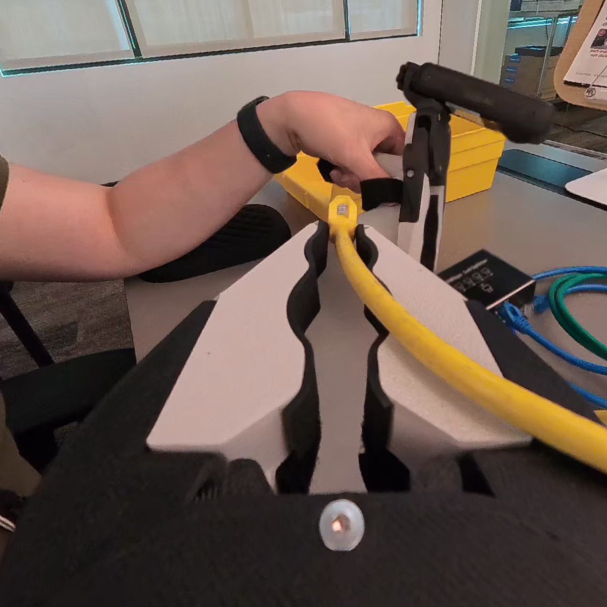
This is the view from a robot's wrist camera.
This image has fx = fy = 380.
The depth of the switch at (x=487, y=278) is 331mm.
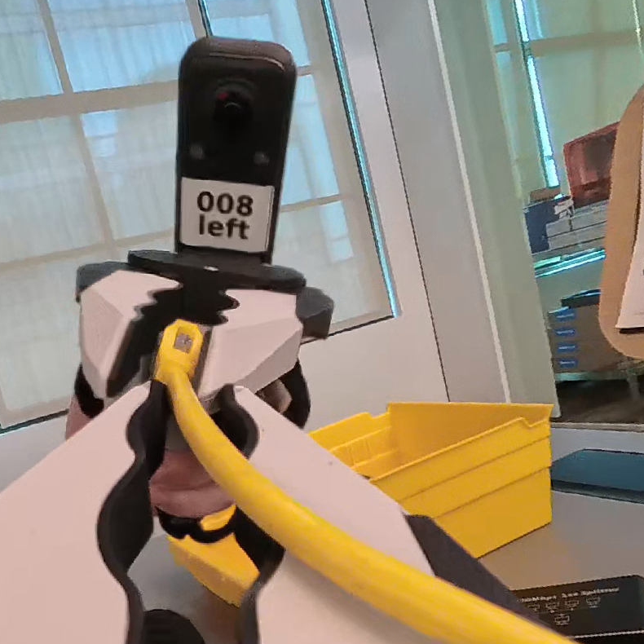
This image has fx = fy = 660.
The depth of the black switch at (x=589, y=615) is 369mm.
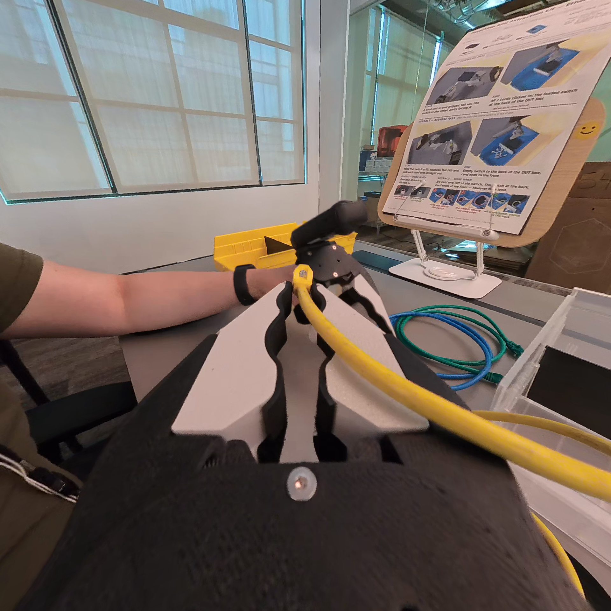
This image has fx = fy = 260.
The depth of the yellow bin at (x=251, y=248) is 685mm.
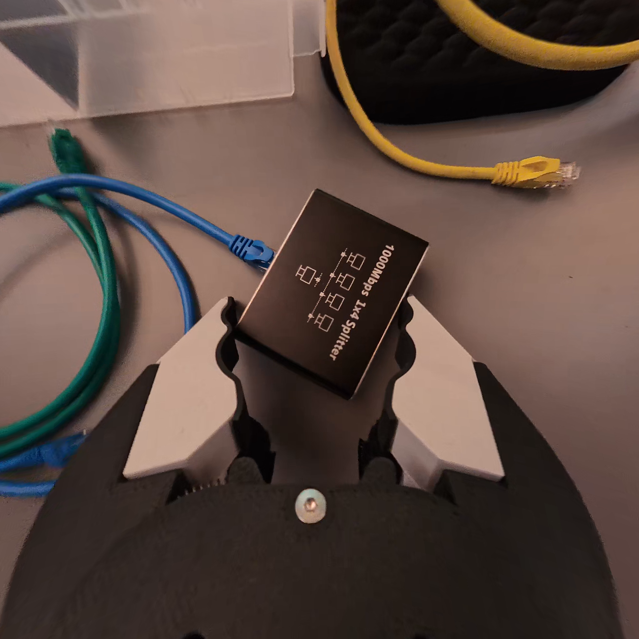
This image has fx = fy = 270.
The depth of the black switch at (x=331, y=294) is 122mm.
